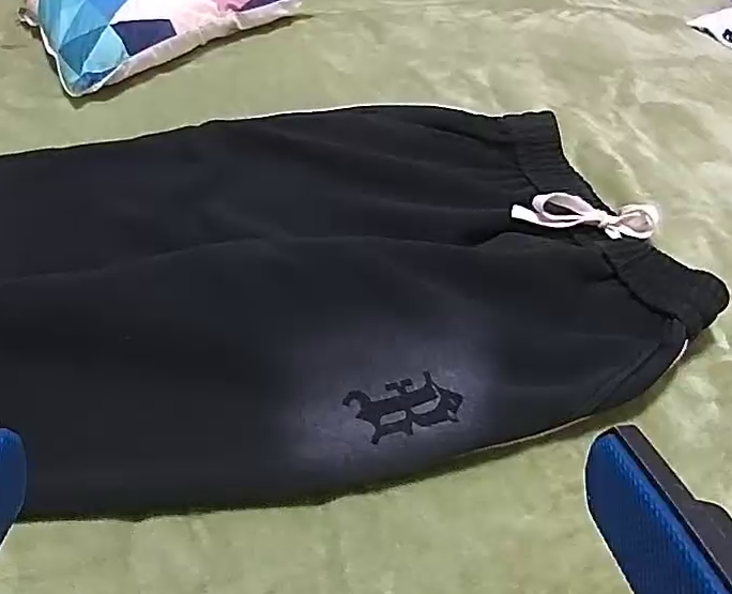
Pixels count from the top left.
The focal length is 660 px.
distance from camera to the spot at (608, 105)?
It's 0.748 m away.
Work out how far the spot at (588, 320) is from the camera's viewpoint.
Roughly 0.473 m.
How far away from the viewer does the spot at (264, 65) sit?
Close to 0.776 m.
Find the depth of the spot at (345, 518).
It's about 0.382 m away.
